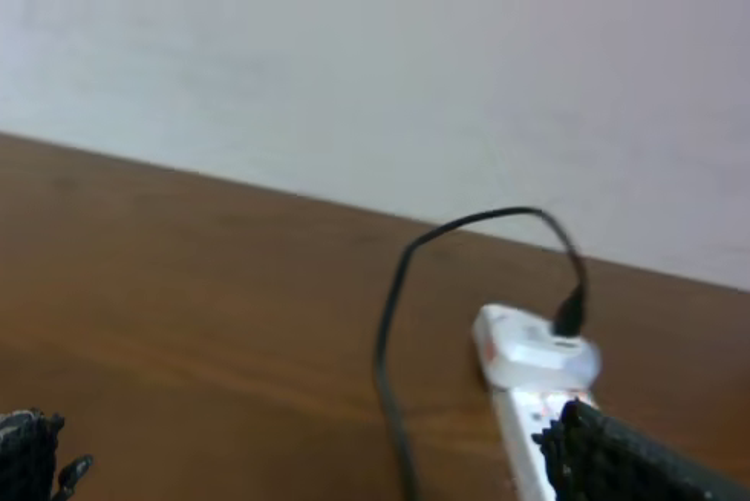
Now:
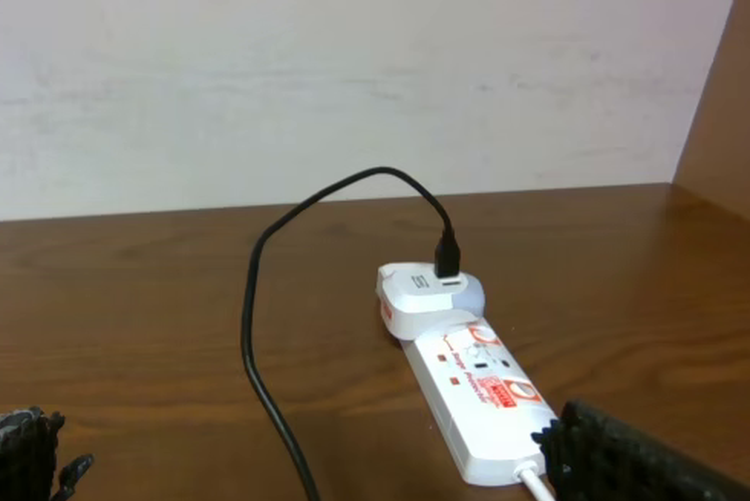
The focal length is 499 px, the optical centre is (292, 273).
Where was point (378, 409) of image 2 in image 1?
[455, 448]
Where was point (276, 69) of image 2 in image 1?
[428, 80]
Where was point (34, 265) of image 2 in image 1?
[147, 207]
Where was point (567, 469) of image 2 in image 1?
on the gripper
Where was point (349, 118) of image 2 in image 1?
[486, 147]
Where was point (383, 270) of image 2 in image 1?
[488, 310]
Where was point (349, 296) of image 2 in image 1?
[444, 324]
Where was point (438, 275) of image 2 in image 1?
[553, 332]
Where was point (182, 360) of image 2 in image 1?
[270, 338]
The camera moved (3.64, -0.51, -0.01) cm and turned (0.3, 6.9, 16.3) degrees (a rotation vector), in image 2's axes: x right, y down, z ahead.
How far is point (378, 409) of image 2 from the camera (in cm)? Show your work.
In image 1: (455, 448)
Lens distortion: small
Without the rotation = (455, 448) rotated by (-0.3, -6.9, -16.3) degrees = (433, 402)
Disparity in x = 433 - 378 = 55 px
Pixels from centre = 433 - 292 = 141 px
Depth = (focal length * move right - pixels from centre * move ahead) / disparity = (499 * 3.64 - 141 * (-0.01)) / 55 = (1816.36 - (-1.41)) / 55 = 1817.77 / 55 = 33.1 cm
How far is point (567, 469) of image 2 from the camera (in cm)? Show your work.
In image 1: it moves with the camera, so can't triangulate
Depth by eye ≈ 8.2 cm
